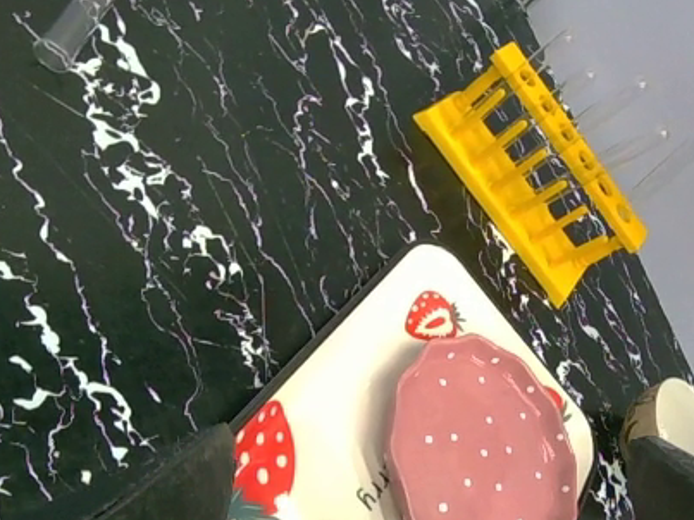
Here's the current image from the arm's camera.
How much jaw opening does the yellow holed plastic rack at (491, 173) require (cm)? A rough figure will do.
12
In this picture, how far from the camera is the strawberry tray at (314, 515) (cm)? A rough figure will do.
43
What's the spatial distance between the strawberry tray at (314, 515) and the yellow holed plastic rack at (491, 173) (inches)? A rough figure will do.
16
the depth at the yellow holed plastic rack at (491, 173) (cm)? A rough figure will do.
67
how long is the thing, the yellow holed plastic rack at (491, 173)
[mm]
213
